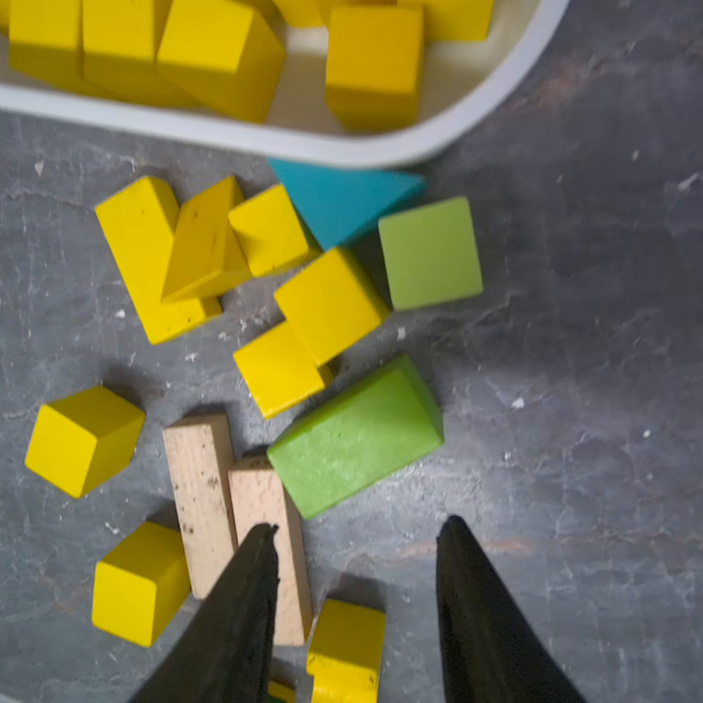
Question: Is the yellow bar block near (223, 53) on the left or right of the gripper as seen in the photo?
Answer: left

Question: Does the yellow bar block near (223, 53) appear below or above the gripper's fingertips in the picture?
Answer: Above.

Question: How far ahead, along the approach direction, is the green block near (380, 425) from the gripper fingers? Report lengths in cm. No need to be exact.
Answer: 5

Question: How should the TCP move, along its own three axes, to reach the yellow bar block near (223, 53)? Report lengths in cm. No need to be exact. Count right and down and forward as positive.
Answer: [-5, -10, 10]

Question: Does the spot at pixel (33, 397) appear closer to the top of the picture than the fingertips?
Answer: Yes.

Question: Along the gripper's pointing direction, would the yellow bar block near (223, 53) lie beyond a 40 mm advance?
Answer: Yes.

